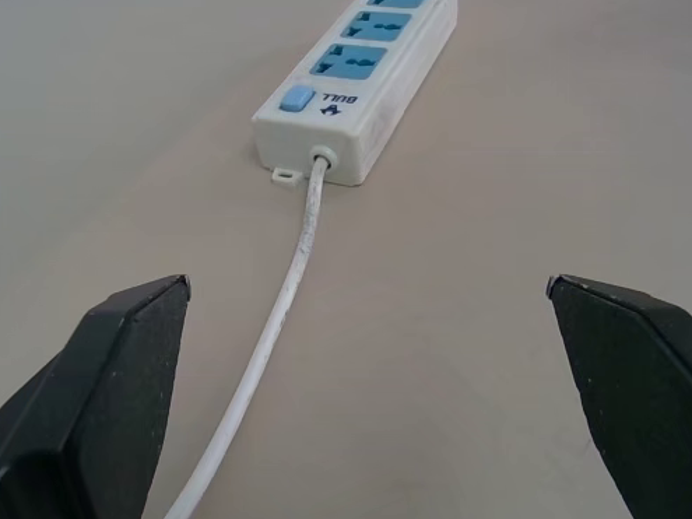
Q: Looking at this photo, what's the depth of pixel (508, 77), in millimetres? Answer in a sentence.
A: Pixel (508, 77) has a depth from the camera of 315mm.
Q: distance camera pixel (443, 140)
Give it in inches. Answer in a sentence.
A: Seen from the camera, pixel (443, 140) lies at a depth of 11.2in.
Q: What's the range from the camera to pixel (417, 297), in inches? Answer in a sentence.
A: The distance between the lens and pixel (417, 297) is 8.6in.
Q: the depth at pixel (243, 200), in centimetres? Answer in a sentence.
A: Seen from the camera, pixel (243, 200) lies at a depth of 26.8cm.
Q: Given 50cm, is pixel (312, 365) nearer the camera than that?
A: Yes.
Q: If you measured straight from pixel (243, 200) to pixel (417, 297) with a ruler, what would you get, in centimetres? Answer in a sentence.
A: A straight line from pixel (243, 200) to pixel (417, 297) would be 10.3cm long.
